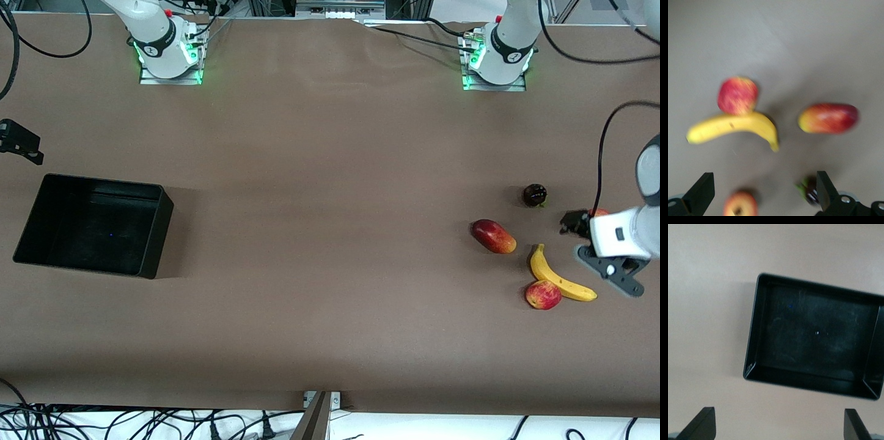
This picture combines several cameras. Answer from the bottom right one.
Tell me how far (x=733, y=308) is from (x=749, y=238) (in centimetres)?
18.1

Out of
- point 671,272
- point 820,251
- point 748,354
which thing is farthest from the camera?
point 671,272

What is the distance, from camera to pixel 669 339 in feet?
1.992

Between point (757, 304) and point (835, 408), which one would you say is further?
point (835, 408)

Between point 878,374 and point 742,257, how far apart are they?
44.4cm

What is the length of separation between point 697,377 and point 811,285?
393 millimetres

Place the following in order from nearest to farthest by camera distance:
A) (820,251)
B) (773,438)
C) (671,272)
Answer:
(820,251), (671,272), (773,438)

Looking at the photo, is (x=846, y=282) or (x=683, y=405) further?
(x=683, y=405)

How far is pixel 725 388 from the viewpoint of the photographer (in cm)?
61.7

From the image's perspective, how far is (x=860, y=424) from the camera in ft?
0.396

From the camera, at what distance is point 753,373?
537 millimetres

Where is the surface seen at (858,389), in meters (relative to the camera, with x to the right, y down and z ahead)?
(0.206, 0.144, 0.528)

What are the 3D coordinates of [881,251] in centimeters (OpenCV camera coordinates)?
(26.8, -20.6, 53.6)

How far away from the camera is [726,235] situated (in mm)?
561

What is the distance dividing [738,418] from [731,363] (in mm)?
162

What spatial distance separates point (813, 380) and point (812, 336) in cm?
11.4

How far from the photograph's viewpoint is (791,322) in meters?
0.577

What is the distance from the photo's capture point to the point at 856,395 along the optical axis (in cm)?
49.3

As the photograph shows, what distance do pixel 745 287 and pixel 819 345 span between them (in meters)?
0.243

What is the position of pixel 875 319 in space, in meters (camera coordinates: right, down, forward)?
(0.263, -0.033, 0.560)

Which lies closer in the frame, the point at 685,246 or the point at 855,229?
the point at 855,229

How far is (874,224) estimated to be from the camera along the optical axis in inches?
20.81

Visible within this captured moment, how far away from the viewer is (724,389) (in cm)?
61.7
